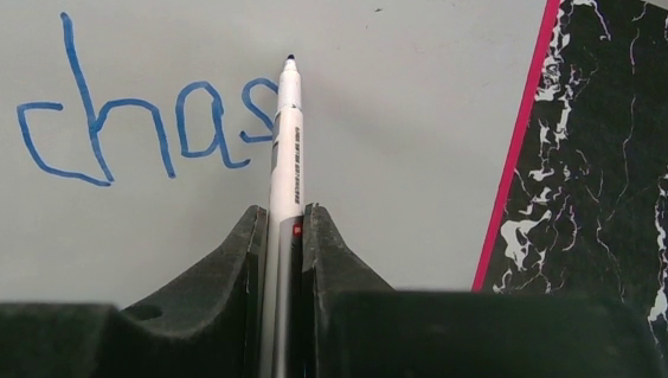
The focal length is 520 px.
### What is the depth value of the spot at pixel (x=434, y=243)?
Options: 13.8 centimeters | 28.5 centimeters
28.5 centimeters

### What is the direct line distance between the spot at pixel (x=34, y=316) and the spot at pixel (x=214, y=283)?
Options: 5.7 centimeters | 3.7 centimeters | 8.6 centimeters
5.7 centimeters

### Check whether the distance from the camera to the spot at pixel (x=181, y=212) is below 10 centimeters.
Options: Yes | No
No

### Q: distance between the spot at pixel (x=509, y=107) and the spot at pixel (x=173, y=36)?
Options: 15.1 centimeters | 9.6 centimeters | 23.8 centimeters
15.1 centimeters

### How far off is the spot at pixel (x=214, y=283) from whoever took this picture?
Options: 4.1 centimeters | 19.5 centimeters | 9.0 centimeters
9.0 centimeters

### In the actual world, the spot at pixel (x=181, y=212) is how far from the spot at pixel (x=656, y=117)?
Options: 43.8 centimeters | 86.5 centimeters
43.8 centimeters

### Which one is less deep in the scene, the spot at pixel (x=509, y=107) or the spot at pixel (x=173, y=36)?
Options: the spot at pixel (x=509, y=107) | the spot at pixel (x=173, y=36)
the spot at pixel (x=173, y=36)

